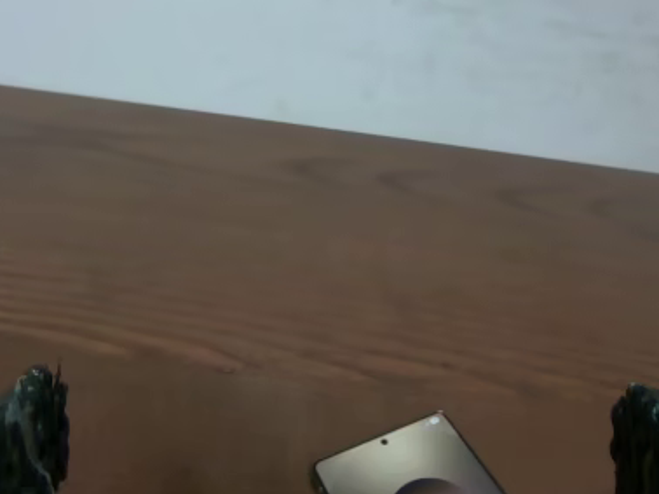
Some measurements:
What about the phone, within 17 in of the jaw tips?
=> yes
